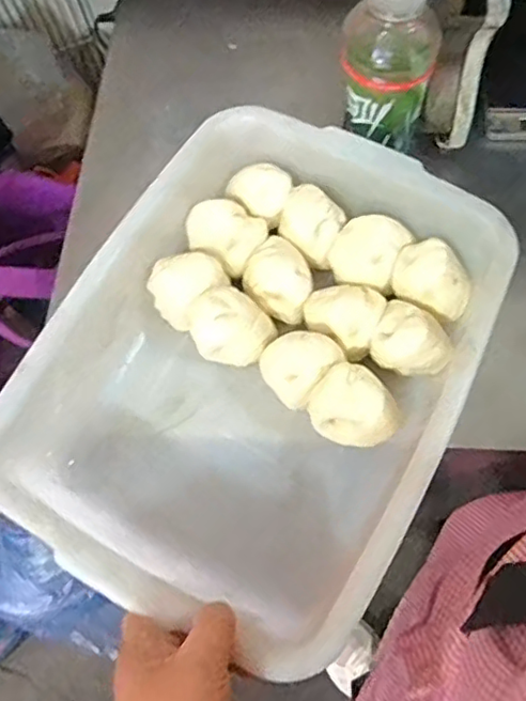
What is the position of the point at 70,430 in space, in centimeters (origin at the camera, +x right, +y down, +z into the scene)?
(-14.5, 5.8, 50.5)

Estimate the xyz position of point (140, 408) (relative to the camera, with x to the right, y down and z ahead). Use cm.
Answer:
(-9.8, 4.5, 53.4)

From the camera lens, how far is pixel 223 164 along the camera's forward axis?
51.9 cm

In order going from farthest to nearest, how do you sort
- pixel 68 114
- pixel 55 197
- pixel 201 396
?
pixel 68 114 → pixel 55 197 → pixel 201 396

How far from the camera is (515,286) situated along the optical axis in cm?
54.4

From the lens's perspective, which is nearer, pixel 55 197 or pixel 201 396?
pixel 201 396

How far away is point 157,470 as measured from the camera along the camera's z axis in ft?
1.697

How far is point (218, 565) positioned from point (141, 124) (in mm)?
415

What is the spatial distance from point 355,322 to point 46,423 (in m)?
0.238

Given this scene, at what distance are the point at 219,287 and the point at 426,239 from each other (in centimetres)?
16.9

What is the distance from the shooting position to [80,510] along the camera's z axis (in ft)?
1.607

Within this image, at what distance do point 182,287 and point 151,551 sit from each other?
19.2cm

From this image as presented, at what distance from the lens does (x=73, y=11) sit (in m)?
1.091

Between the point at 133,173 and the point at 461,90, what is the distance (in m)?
0.314

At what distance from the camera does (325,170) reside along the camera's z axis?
0.513 m

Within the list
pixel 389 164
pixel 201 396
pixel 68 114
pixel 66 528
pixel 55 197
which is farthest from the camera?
pixel 68 114

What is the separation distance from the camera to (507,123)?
22.79 inches

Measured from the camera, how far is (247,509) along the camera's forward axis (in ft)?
1.633

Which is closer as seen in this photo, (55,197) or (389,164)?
(389,164)

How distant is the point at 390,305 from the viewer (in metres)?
0.496

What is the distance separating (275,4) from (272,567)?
0.557 meters

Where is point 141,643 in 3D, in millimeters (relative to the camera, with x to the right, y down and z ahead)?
(-64, 156, 369)
